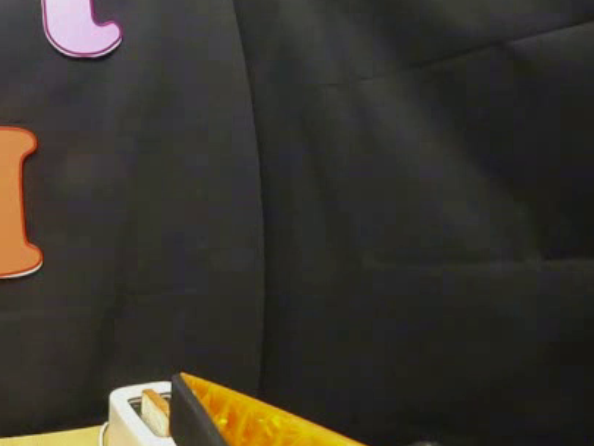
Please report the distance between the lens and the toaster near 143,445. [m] Roughly 0.534 m.
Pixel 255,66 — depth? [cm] Looks like 101.8 cm.
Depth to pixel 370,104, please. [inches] That's 33.5 in.
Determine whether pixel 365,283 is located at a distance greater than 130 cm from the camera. nope
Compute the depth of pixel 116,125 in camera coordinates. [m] Approximately 0.818 m.
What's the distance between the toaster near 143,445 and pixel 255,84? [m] Somewhere around 0.841 m.
